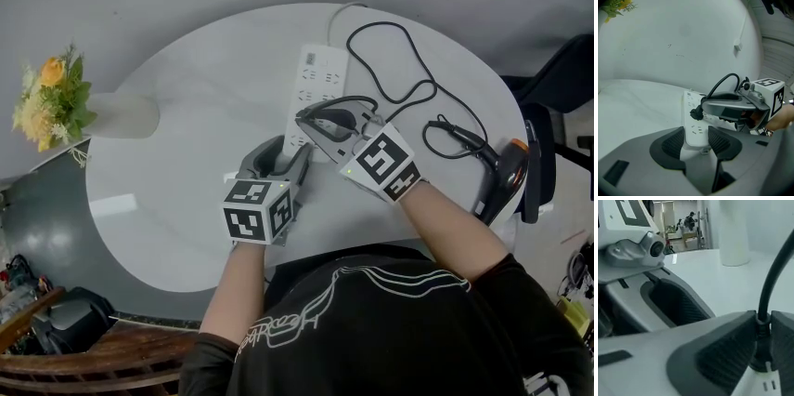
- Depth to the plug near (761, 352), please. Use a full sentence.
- The depth of the plug near (761, 352) is 132 millimetres.
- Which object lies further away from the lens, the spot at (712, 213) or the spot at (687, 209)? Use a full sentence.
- Looking at the spot at (712, 213) and the spot at (687, 209), the one further back is the spot at (687, 209).
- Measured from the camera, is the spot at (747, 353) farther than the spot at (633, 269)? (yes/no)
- no
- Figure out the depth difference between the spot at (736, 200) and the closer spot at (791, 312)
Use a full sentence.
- The depth of the spot at (736, 200) exceeds that of the spot at (791, 312) by 125 millimetres.
